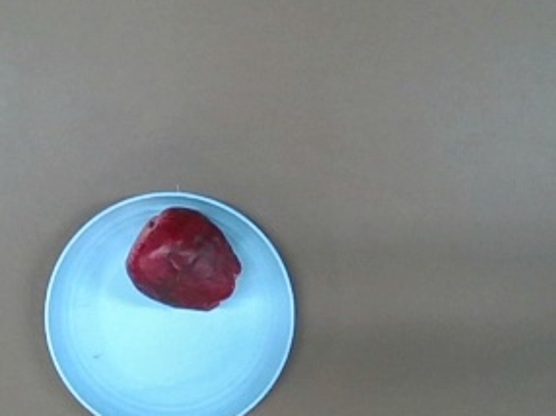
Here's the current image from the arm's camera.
Rotating the image by a full turn, which half holds the apple, left or right?
(a) left
(b) right
a

Starting from the middle of the photo, should the arm slide left or right to avoid the apple?
(a) left
(b) right
b

